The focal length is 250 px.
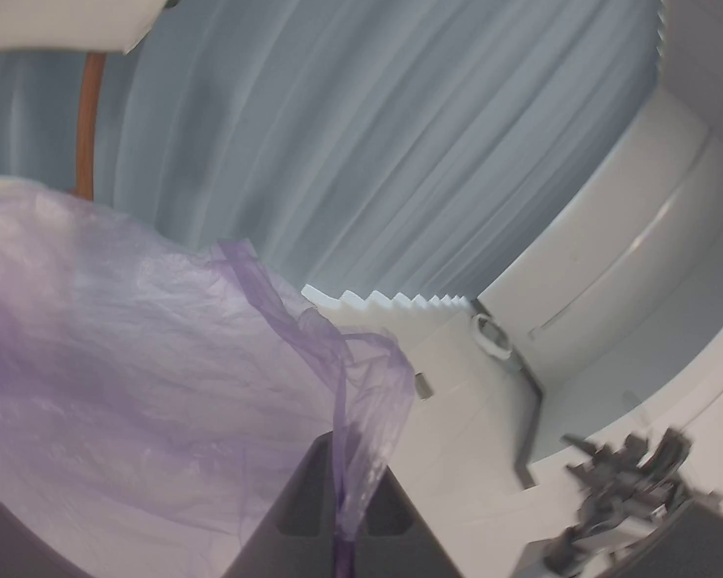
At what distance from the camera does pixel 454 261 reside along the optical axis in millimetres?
1307

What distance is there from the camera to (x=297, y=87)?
425 mm

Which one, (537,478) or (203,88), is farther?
(537,478)

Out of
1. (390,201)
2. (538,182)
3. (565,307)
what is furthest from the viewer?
(565,307)

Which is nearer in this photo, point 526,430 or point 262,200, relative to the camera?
point 262,200

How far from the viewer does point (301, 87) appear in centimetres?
43.2

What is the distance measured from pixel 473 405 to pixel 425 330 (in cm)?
46.8

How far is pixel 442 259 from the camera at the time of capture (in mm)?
1232

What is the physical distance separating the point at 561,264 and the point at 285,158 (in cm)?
210.4

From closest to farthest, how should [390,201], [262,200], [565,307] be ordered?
[262,200] < [390,201] < [565,307]

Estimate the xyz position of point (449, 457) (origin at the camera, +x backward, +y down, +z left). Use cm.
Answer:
(-85.3, 64.8, -35.6)

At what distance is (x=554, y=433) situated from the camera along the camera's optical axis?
3.587 feet

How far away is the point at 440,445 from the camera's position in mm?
871

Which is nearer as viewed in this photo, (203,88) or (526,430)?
(203,88)

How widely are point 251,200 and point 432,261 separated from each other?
875mm

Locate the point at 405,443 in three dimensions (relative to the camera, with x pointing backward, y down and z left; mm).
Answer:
(-796, 537, -163)

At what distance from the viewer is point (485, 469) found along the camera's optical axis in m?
0.908

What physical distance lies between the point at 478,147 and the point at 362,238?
49.5cm

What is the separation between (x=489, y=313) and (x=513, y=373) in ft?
1.813

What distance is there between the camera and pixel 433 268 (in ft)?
4.138

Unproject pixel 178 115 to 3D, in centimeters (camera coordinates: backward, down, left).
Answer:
(-34.1, -32.5, 32.4)

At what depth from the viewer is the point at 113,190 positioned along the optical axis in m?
0.360

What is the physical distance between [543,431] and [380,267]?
139.6 centimetres
